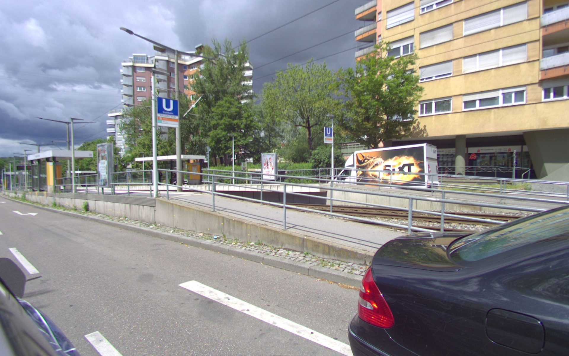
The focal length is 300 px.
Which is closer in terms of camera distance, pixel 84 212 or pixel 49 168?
pixel 84 212

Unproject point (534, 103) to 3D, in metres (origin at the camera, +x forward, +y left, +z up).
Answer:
(19.69, -16.92, 4.74)

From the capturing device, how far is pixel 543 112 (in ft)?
63.6

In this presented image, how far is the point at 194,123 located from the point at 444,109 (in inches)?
1481

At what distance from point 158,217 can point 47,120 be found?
39.7 meters

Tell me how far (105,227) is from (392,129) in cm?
2065

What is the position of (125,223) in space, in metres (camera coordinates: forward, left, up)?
(10.02, 5.24, -1.52)

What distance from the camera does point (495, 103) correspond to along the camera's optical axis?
2149 cm

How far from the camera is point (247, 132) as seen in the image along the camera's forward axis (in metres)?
51.3

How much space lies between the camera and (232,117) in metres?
50.0

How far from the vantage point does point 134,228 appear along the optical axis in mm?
8930

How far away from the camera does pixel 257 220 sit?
21.4ft

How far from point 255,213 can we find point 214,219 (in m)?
1.00

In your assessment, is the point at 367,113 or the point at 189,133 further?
the point at 189,133

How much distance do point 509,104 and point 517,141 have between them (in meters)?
4.71

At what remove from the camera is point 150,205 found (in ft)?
30.6

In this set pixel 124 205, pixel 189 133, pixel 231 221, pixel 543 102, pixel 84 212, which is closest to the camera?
pixel 231 221

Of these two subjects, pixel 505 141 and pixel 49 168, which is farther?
pixel 505 141

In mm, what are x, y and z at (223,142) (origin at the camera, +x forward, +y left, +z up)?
(48303, 9221, 5508)

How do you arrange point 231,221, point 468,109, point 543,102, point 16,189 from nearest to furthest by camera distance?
point 231,221 < point 543,102 < point 468,109 < point 16,189

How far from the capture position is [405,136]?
75.2ft

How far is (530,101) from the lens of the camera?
65.1ft

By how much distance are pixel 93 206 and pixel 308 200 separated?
10843mm
